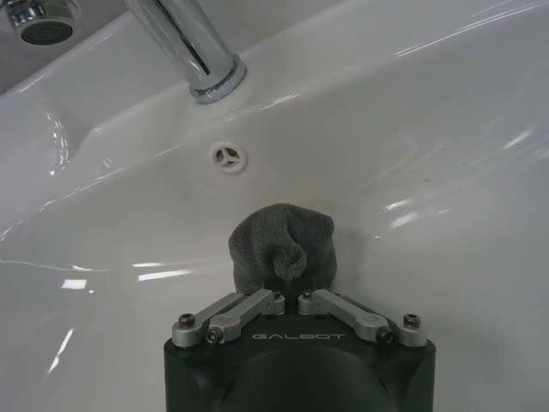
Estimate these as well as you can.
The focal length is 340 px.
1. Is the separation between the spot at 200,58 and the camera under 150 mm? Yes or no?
no
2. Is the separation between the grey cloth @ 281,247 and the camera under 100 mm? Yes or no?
no
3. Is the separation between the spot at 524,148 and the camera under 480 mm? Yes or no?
yes
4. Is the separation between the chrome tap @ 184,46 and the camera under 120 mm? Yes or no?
no
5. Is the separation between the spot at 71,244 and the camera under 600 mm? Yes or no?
yes
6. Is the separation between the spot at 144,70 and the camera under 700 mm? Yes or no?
yes
